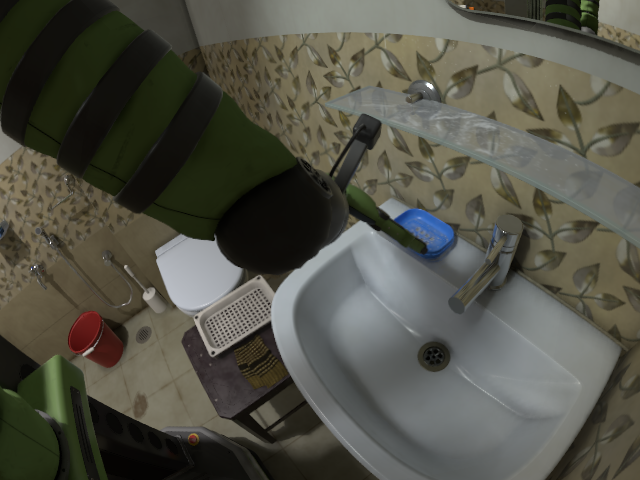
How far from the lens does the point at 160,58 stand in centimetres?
10.2

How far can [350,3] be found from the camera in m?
0.418

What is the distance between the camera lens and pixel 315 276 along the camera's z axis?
0.546 meters

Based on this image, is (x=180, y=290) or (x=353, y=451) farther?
(x=180, y=290)

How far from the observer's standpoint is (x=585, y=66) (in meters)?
0.207

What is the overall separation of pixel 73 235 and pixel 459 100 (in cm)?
170.8

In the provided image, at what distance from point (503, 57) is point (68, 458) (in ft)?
2.556

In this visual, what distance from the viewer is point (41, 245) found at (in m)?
1.139

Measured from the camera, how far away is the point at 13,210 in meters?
0.969

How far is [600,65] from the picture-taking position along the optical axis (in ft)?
0.627

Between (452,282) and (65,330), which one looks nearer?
(452,282)

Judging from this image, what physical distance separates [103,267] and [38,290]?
440mm

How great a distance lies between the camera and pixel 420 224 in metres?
0.573

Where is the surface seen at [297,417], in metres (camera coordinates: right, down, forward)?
(-0.094, 0.738, 1.146)

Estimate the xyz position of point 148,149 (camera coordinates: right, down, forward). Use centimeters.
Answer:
(-6.9, -3.7, 10.9)

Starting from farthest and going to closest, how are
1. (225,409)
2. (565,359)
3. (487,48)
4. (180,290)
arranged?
(180,290) > (225,409) > (565,359) > (487,48)

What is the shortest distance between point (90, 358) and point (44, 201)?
2.882 feet

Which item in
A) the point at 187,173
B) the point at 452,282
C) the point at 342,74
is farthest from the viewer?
the point at 342,74

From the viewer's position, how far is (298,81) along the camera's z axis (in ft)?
2.262

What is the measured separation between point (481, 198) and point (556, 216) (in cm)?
13.2

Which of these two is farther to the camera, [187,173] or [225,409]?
[225,409]

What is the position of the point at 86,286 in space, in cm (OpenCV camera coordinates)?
(-132.5, 26.4, 140.4)

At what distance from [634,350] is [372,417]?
42.8 centimetres
